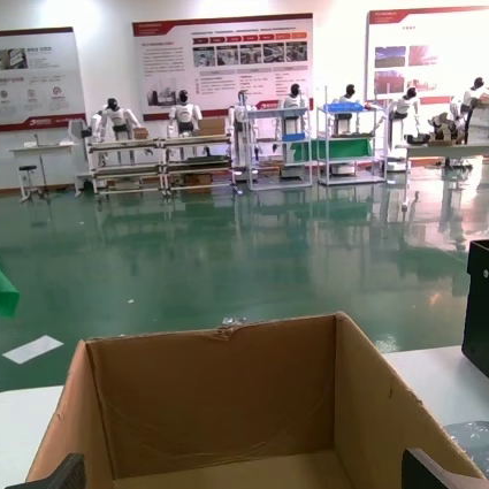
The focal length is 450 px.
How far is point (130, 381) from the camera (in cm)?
42.6
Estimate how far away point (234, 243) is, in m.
4.243
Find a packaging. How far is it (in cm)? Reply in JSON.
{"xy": [258, 434], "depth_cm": 46.5}
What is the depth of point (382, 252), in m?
3.761
